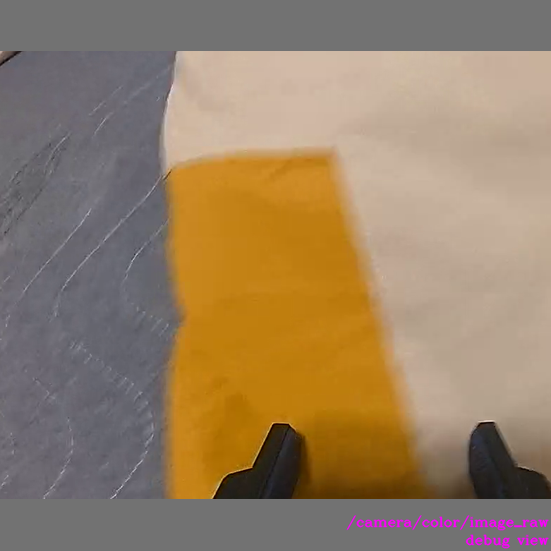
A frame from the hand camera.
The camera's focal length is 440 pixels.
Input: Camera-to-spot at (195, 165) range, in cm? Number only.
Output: 17.8
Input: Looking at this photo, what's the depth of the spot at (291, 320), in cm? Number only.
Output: 13.1
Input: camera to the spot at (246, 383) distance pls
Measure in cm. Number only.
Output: 12.7
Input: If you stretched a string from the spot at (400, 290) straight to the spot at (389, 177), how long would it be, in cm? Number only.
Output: 4.3
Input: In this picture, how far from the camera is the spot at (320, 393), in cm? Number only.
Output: 11.8
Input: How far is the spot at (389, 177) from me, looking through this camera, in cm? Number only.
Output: 14.5
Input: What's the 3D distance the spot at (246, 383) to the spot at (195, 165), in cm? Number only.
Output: 9.6
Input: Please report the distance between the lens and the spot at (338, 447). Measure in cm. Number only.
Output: 11.0
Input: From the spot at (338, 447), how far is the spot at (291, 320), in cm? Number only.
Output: 4.0
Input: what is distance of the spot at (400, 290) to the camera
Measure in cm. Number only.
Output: 12.5
